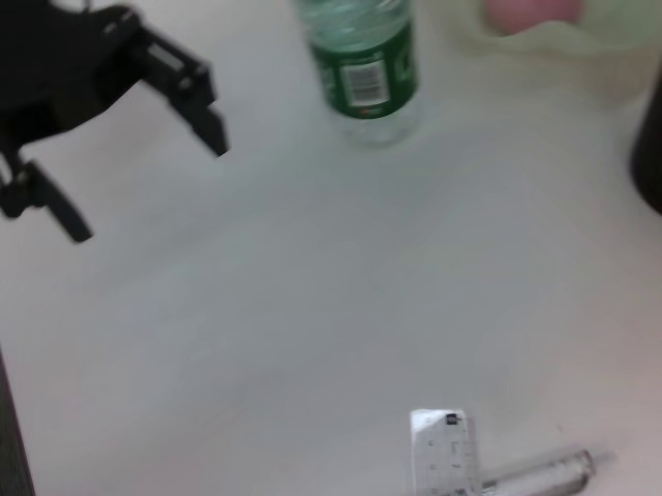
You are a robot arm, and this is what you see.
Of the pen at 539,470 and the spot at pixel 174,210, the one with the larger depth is the spot at pixel 174,210.
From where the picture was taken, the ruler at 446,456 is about 28.4 cm away.
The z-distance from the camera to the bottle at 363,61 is 32.3 cm.
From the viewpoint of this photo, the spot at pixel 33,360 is 35.3 cm away.
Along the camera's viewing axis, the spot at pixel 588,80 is 38.4 cm out.
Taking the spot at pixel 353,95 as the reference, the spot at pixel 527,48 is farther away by 5.6 cm.
